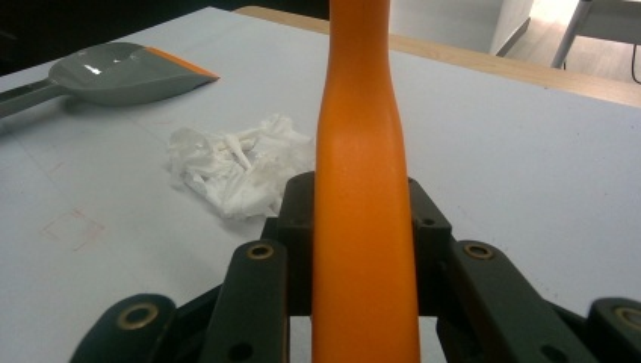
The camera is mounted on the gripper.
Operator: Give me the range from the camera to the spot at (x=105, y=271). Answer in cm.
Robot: 21.5 centimeters
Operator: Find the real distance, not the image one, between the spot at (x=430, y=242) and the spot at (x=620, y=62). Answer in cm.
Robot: 226.5 centimeters
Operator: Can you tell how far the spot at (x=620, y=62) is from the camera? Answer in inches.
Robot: 65.3 inches
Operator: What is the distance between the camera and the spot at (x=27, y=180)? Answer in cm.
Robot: 28.7 centimeters
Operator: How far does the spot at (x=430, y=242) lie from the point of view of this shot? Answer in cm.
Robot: 7.6 centimeters
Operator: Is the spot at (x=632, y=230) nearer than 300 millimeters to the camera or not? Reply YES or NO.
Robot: YES
